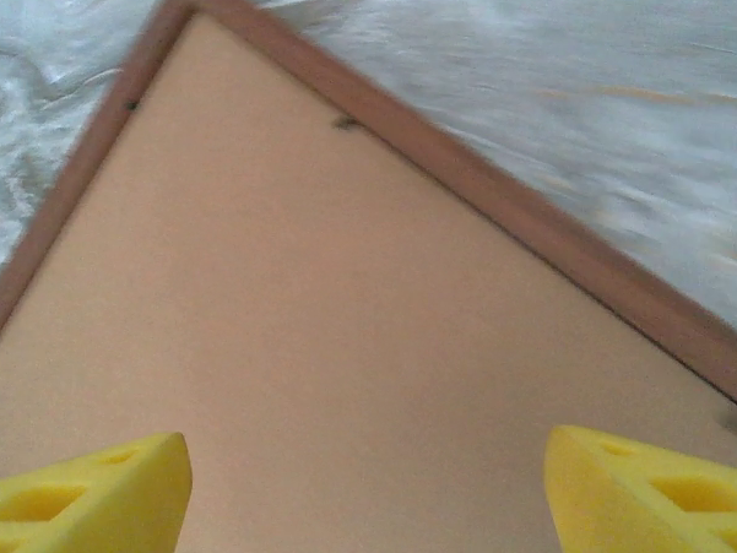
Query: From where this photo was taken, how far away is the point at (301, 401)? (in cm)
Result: Close to 19.4 centimetres.
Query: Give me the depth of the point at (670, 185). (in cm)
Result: About 15.4 centimetres.
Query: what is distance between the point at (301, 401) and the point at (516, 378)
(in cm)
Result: About 8.5 centimetres apart.
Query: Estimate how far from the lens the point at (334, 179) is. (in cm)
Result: Roughly 19.7 centimetres.
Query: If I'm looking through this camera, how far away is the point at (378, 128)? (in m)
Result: Estimated at 0.184 metres.
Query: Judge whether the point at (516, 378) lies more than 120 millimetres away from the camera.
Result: yes
